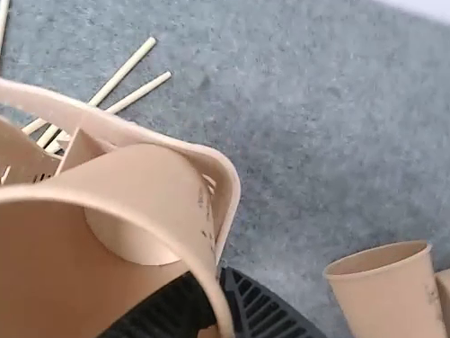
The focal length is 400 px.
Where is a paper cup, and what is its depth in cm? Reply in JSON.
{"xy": [382, 285], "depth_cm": 25.0}
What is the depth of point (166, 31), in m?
0.342
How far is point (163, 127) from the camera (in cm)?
32.6
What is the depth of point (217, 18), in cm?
34.9
